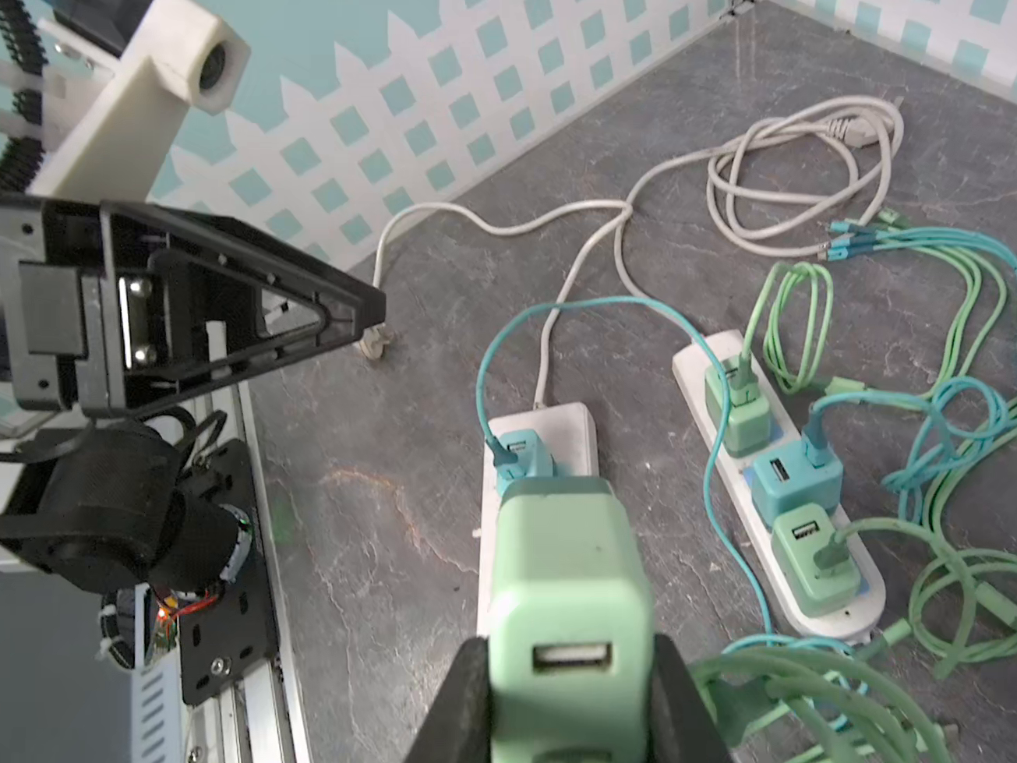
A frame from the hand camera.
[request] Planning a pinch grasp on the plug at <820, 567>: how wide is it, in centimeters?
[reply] Side to side, the width of the plug at <820, 567> is about 3.1 centimeters.
